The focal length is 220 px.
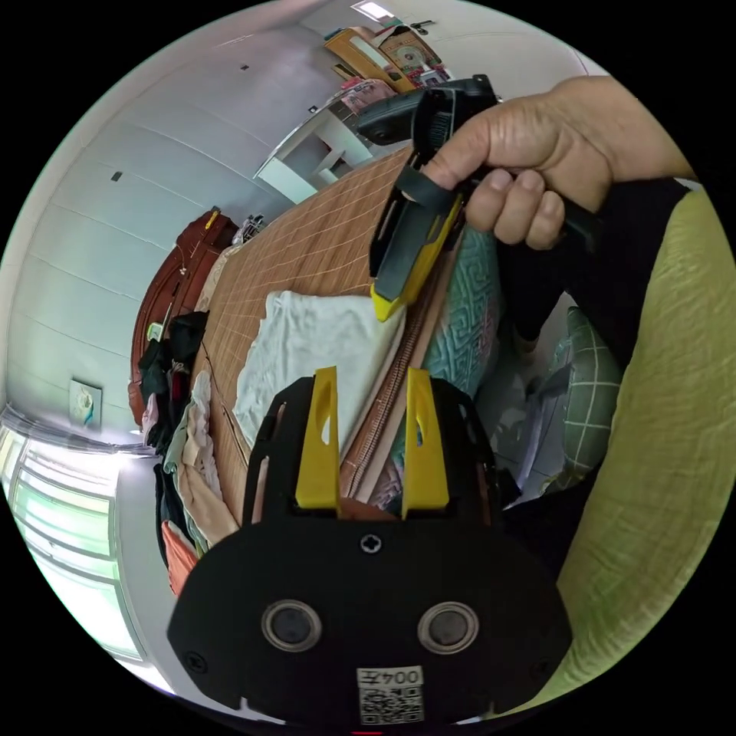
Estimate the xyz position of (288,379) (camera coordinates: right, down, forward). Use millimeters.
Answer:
(-156, 7, 402)

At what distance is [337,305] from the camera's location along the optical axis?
357mm

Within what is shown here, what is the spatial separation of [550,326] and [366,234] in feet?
2.692

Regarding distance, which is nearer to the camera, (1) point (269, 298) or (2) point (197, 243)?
(1) point (269, 298)

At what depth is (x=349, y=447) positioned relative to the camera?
0.261 metres

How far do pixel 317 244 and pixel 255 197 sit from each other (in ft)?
9.135

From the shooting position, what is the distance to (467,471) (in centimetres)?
7.0

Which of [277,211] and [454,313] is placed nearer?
[454,313]

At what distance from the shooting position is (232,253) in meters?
1.797

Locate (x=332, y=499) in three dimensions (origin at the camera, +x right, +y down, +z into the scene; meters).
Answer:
(-0.012, 0.039, 0.062)

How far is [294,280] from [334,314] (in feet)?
1.056

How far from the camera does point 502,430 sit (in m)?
0.782

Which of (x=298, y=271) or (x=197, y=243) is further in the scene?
(x=197, y=243)

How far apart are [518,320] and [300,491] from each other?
720 millimetres

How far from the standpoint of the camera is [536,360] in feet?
2.414

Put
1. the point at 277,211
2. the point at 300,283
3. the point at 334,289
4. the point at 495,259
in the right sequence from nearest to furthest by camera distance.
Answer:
the point at 495,259
the point at 334,289
the point at 300,283
the point at 277,211

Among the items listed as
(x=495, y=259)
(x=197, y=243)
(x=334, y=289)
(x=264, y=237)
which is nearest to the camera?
(x=495, y=259)

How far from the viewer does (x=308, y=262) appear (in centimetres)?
55.3

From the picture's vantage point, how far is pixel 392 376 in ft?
0.849

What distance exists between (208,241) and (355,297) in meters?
2.717

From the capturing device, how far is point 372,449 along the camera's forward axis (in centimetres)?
25.5

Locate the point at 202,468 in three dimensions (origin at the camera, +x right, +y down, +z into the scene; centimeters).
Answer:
(-66.3, 36.6, 66.0)

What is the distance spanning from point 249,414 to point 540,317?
2.757ft
